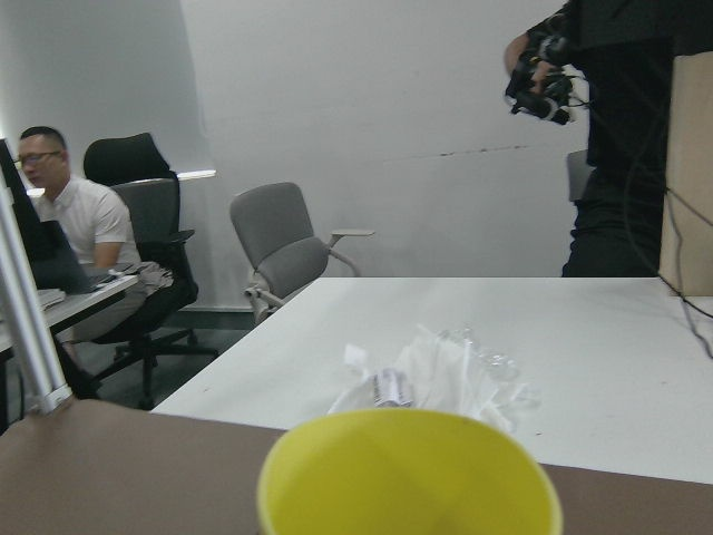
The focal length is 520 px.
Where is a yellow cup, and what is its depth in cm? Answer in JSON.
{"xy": [374, 470], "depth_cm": 16.4}
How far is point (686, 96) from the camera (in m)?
0.800
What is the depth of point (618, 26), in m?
0.795
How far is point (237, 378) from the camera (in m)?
0.814
